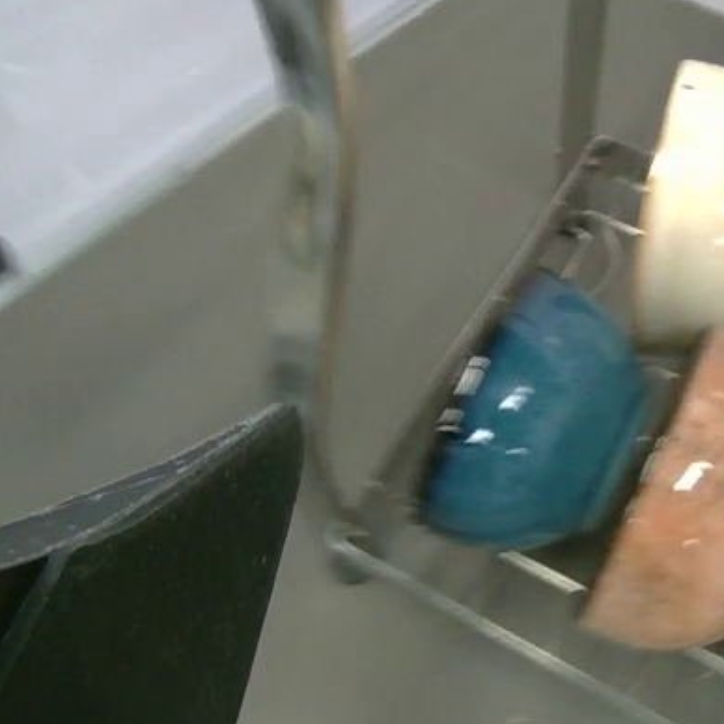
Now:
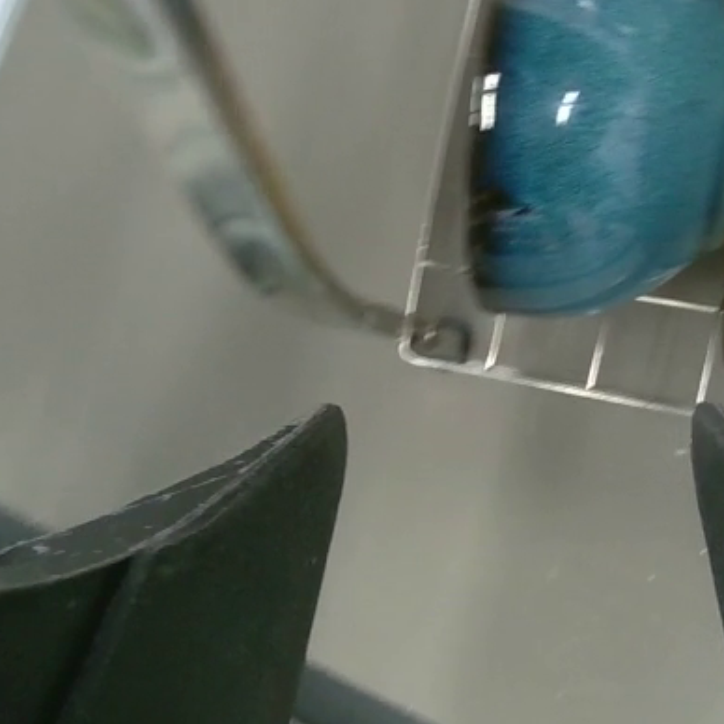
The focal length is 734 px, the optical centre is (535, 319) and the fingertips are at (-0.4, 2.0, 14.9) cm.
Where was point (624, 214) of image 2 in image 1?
[533, 475]
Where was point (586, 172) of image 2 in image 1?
[519, 436]
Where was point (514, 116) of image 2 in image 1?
[486, 385]
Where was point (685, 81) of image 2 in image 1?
[598, 402]
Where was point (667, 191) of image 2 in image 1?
[565, 467]
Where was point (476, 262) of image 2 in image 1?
[423, 479]
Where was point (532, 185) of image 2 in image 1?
[480, 436]
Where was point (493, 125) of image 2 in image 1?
[470, 388]
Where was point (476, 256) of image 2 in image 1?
[425, 475]
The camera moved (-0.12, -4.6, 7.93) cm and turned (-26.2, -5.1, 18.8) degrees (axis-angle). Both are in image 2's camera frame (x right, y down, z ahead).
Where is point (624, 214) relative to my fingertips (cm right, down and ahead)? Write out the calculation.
Match in image 1: (533, 475)
Lens distortion: small
With the camera's turn undone = (533, 475) rotated by (26.2, 5.1, -18.8) degrees = (594, 120)
Shift in y = 120 - 214 = -94 px
Pixels from centre = 120 - 319 = -199 px
Depth = (focal length * move down - pixels from centre * move ahead) / shift = (734 * (-4.6) - (-199) * 7.93) / (-94) = (-3376.4 - (-1578.07)) / (-94) = -1798.33 / (-94) = 19.1 cm
Right of the camera = (x - centre x) * depth / focal length = (624 - 535) * 19.1 / 734 = 2.3 cm
Down from the camera = (y - centre y) * depth / focal length = (214 - 319) * 19.1 / 734 = -2.7 cm
From the fingertips = (right, down, depth) - fingertips = (2.3, -2.7, 19.1) - (-0.4, 2.0, 14.9) = (2.7, -4.7, 4.2) cm
If I closed now, would that point be between the fingertips? no
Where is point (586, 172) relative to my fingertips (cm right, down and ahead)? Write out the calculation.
Match in image 1: (519, 436)
Lens distortion: small
With the camera's turn undone = (519, 436) rotated by (26.2, 5.1, -18.8) degrees = (568, 86)
Shift in y = 86 - 172 = -86 px
Pixels from centre = 86 - 319 = -233 px
Depth = (focal length * move down - pixels from centre * move ahead) / shift = (734 * (-4.6) - (-233) * 7.93) / (-86) = (-3376.4 - (-1847.69)) / (-86) = -1528.71 / (-86) = 17.8 cm
Right of the camera = (x - centre x) * depth / focal length = (586 - 535) * 17.8 / 734 = 1.2 cm
Down from the camera = (y - centre y) * depth / focal length = (172 - 319) * 17.8 / 734 = -3.6 cm
From the fingertips = (right, down, depth) - fingertips = (1.2, -3.6, 17.8) - (-0.4, 2.0, 14.9) = (1.6, -5.6, 2.9) cm
If I closed now, would that point be between the fingertips? no
